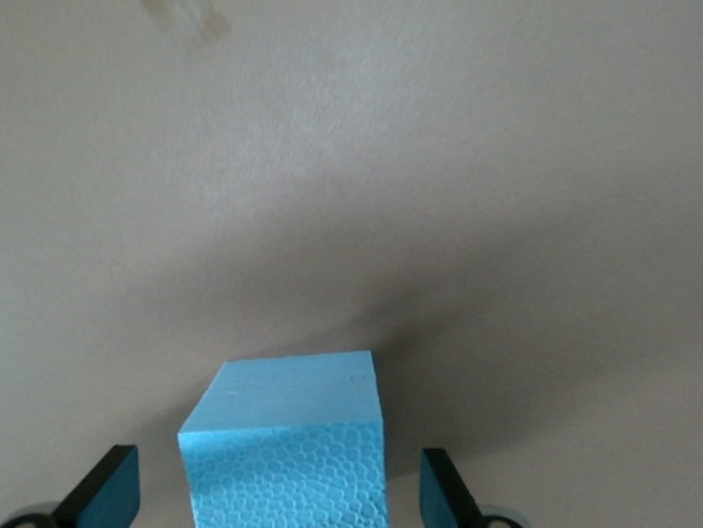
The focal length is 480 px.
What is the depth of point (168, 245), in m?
0.187
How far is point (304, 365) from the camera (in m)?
0.182
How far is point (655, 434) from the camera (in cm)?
19.1
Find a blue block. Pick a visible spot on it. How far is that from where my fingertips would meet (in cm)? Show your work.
Where the fingertips would meet: at (281, 457), depth ≈ 16.4 cm
Blue block: at (281, 443), depth ≈ 13.3 cm
Ahead = object depth - fingertip depth = 13.3 - 16.4 = -3.1 cm
Right of the fingertips ≈ 0.2 cm
Down from the fingertips ≈ -1.6 cm
Straight-line distance = sqrt(ahead^2 + right^2 + down^2) = sqrt((-3.1)^2 + 0.2^2 + (-1.6)^2) = 3.5 cm
